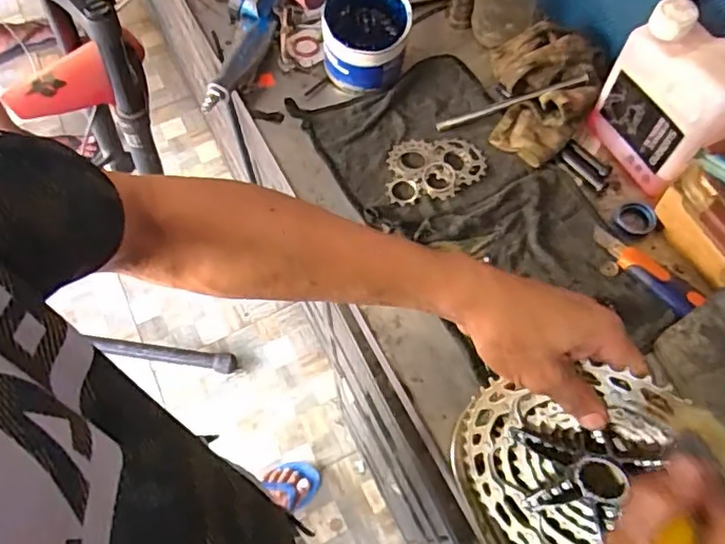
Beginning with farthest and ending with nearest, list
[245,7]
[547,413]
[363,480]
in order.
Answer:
[363,480]
[245,7]
[547,413]

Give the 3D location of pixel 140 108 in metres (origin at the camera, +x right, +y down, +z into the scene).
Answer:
(-0.330, -0.244, 0.872)

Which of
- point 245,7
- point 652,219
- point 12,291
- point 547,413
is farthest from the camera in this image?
point 245,7

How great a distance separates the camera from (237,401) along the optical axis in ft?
4.62

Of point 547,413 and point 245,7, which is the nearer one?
point 547,413

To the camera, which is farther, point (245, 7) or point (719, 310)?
point (245, 7)

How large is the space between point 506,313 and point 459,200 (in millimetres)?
312

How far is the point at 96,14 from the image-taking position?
708mm

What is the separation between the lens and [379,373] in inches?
27.00

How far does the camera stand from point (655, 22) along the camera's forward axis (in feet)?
1.80

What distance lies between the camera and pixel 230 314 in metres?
1.48

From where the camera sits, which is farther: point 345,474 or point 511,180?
point 345,474

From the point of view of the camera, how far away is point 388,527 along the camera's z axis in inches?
51.30

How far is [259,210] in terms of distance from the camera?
38.3 cm

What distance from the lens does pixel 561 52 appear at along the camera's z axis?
67.1 centimetres

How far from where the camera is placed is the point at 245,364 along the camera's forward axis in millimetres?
1444

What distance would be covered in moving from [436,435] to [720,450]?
0.819ft

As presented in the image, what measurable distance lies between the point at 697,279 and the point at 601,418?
304 mm

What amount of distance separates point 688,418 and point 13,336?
0.37 metres

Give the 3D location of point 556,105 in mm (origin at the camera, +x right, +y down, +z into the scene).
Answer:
(217, -186, 660)

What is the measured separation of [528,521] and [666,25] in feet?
1.49

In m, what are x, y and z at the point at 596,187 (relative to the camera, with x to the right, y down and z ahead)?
(0.259, -0.094, 0.659)

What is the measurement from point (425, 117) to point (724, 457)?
477 millimetres
